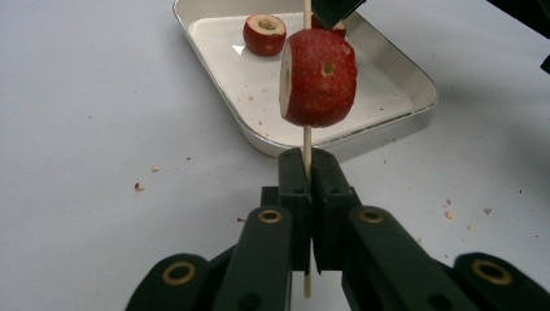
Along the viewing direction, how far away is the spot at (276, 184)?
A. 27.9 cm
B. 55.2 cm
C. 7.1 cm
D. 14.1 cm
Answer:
D.
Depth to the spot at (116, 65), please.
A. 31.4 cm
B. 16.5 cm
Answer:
B.
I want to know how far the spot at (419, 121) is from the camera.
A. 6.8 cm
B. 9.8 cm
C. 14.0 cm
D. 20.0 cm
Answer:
D.
